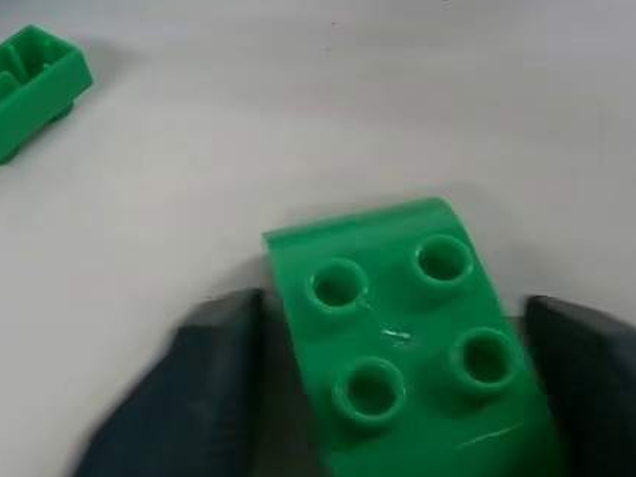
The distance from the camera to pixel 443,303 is 3.5 in.
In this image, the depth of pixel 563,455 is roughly 3.1 in.
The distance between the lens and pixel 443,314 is 3.5 in.
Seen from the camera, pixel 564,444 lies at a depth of 3.2 in.
